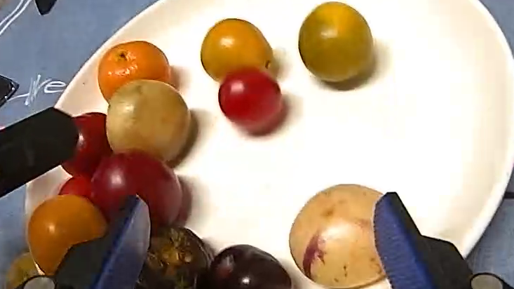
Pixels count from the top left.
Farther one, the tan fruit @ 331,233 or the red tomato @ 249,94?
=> red tomato
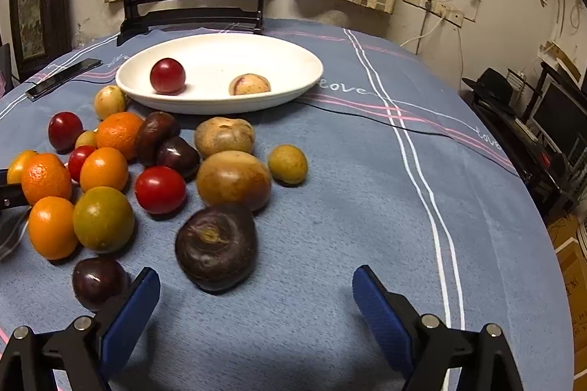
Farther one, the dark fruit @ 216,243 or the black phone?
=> black phone
